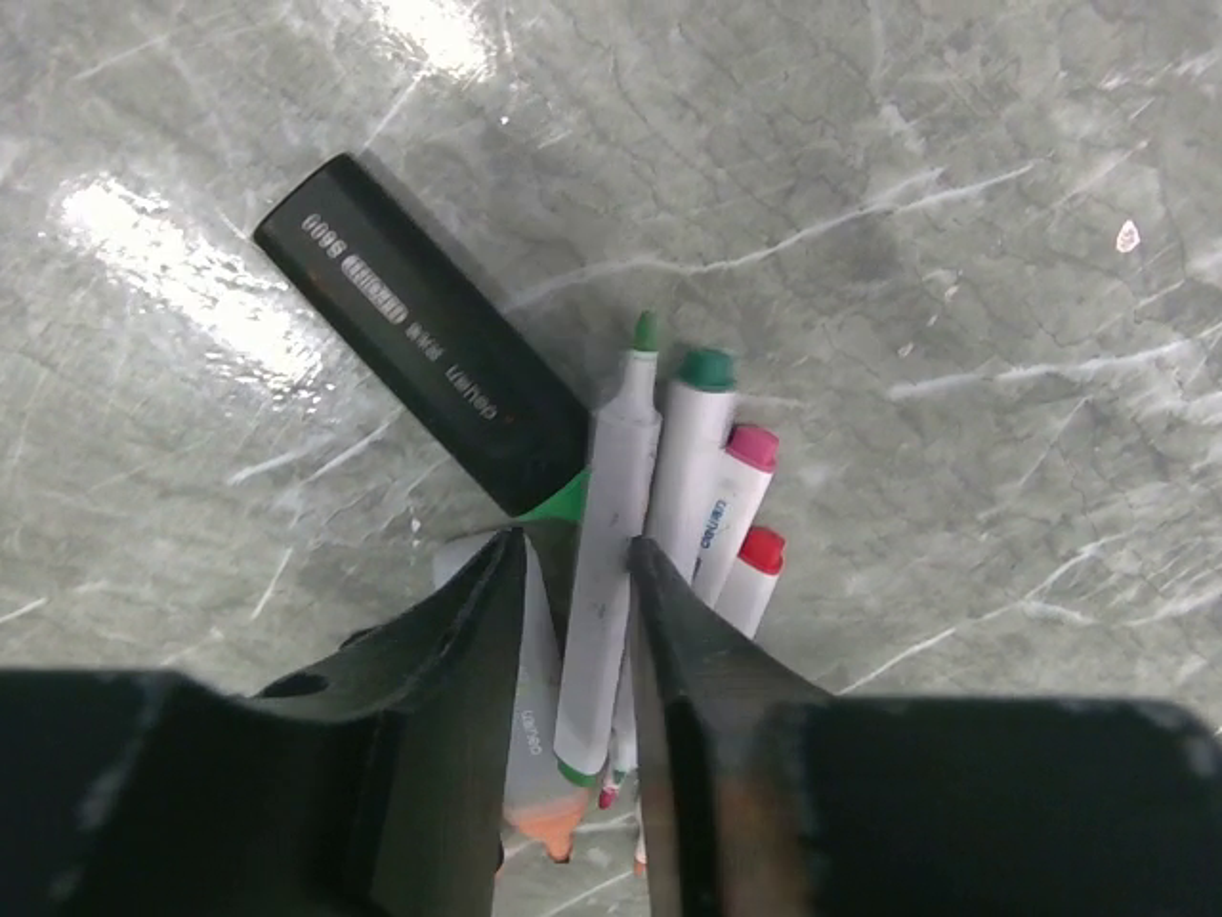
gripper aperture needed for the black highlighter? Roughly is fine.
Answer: 25 mm
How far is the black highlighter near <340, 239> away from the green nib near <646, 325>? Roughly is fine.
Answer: 61 mm
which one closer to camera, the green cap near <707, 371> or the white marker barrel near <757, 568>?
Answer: the green cap
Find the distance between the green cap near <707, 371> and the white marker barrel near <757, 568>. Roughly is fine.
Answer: 54 mm
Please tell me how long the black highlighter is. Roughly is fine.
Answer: 75 mm
